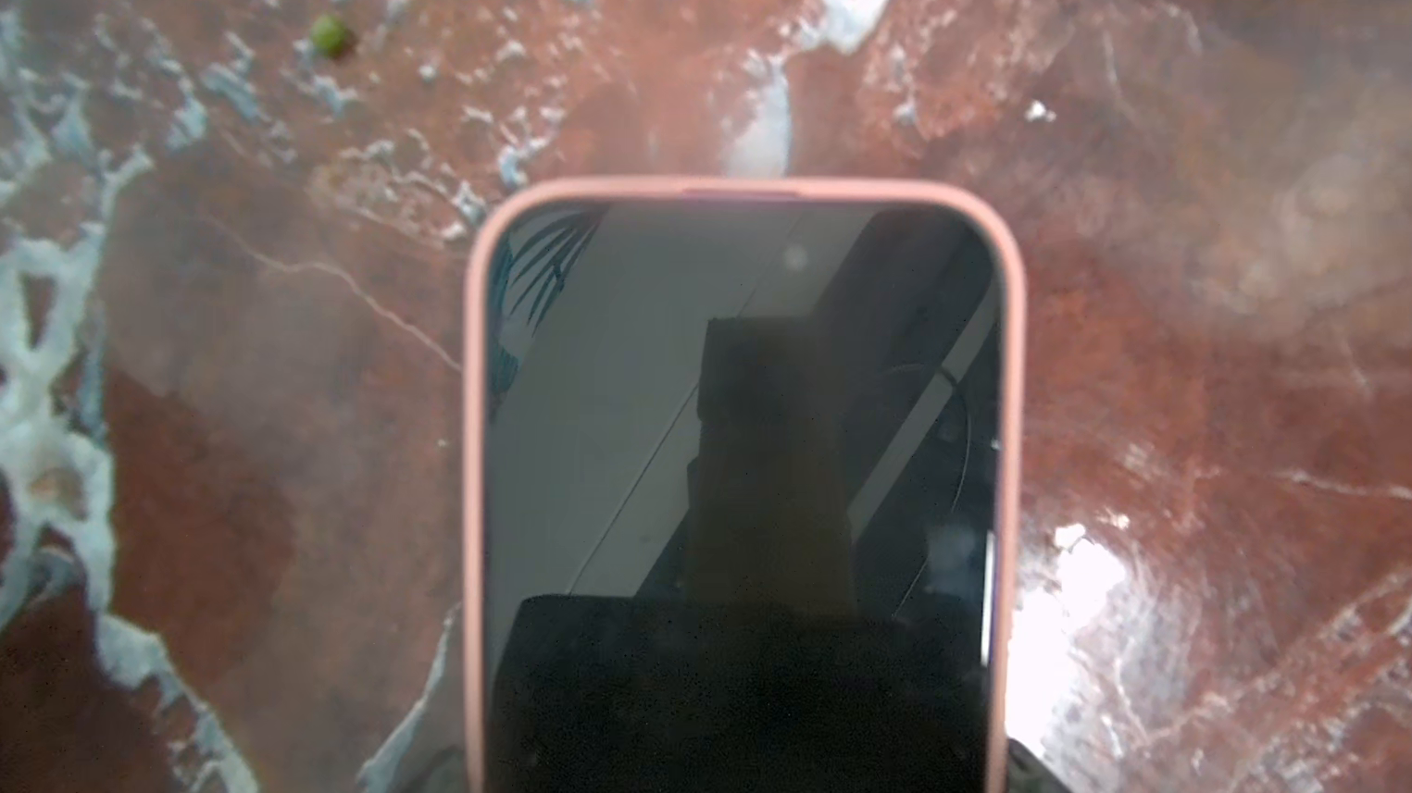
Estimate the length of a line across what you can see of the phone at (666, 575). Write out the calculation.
True size: about 8.0 cm
Edge pixels: (465, 575), (1012, 575)
Size in the image = 1012 - 465 = 547 px
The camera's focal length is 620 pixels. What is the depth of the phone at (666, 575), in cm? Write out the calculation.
Distance from the camera = focal length * true size / size in the image = 620 * 8.0 / 547 = 9.1 cm
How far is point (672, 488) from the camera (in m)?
0.091
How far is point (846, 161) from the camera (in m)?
0.090
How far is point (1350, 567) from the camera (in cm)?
9.4
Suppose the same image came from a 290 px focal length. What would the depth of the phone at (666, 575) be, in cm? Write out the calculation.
Distance from the camera = focal length * true size / size in the image = 290 * 8.0 / 547 = 4.2 cm
